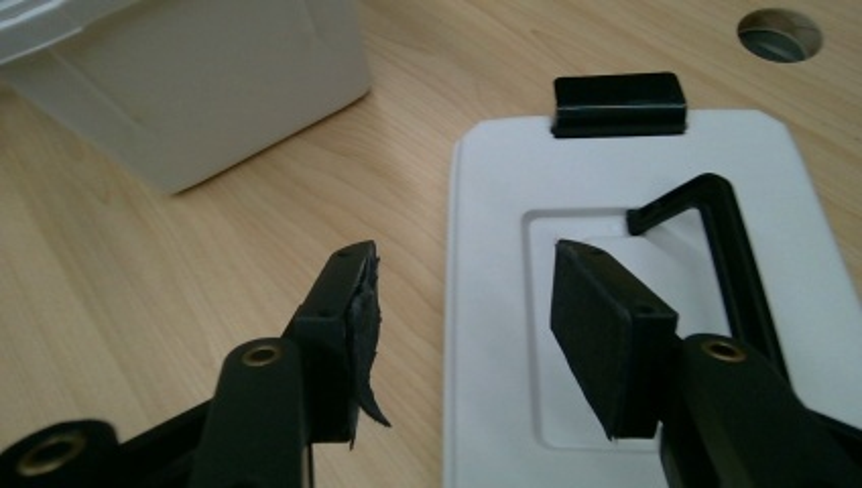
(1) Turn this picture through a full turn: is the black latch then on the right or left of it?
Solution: Right
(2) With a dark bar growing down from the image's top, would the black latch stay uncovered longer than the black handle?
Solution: No
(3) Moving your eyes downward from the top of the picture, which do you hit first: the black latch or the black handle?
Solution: The black latch
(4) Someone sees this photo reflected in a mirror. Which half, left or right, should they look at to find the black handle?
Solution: Left
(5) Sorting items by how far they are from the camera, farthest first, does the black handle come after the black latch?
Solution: Yes
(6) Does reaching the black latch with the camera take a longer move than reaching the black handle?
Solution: Yes
